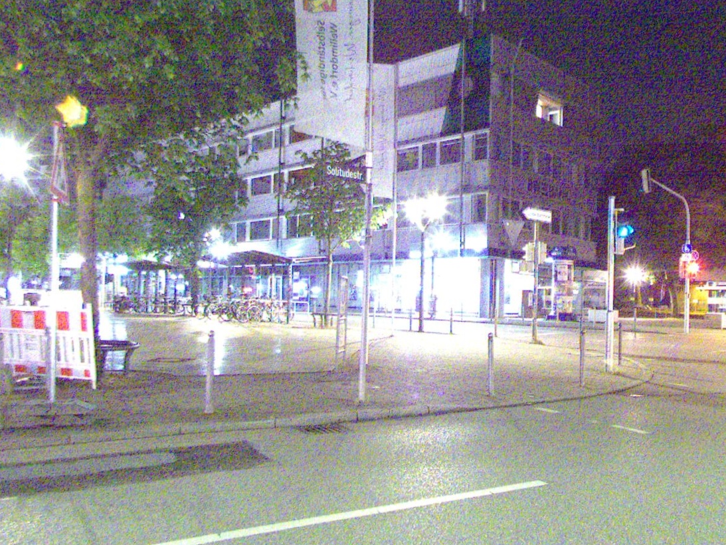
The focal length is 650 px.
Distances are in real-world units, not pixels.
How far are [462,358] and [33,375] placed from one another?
7588 mm

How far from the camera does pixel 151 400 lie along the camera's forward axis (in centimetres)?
807

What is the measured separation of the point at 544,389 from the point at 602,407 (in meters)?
1.42

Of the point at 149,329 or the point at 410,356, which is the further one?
the point at 149,329

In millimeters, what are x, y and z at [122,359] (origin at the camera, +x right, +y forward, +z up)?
(-4157, 11805, -1476)

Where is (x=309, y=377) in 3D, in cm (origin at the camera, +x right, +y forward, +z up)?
(-81, 1018, -156)

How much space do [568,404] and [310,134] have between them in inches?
186

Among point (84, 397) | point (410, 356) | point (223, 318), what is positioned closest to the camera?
point (84, 397)

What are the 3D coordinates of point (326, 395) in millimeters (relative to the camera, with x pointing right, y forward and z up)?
(-463, 8548, -1538)

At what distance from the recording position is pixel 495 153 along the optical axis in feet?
129

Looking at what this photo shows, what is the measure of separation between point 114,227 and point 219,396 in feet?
111

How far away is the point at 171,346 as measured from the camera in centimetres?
1456

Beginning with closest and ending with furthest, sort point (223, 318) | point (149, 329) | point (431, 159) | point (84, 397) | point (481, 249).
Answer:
point (84, 397) → point (149, 329) → point (223, 318) → point (481, 249) → point (431, 159)

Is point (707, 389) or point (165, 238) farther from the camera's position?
point (165, 238)

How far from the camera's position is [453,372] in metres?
11.3

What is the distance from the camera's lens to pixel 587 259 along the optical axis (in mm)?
45435

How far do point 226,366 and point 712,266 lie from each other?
50847 millimetres

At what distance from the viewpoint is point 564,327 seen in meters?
25.8

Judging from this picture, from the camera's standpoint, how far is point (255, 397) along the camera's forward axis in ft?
27.5

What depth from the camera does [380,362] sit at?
1207cm

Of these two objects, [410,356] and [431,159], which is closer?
[410,356]

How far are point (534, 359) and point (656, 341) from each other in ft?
28.1

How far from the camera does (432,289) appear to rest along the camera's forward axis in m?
37.6
